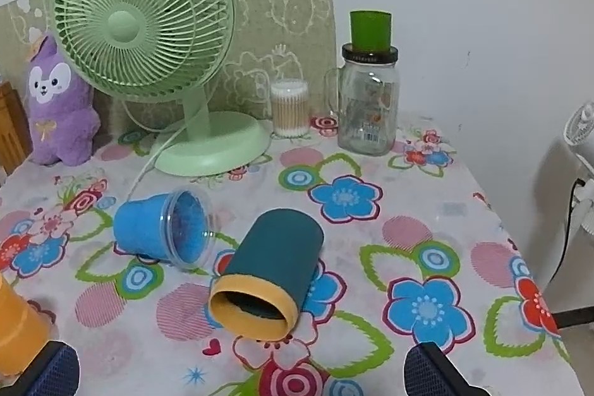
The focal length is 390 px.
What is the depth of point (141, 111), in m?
0.641
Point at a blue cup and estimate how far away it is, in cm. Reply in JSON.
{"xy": [169, 227], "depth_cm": 33.9}
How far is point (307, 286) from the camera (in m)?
0.306
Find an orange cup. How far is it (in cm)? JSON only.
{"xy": [0, 321], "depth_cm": 25.8}
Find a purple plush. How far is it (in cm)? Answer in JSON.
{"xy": [64, 122], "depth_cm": 54.8}
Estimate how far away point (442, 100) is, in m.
0.580
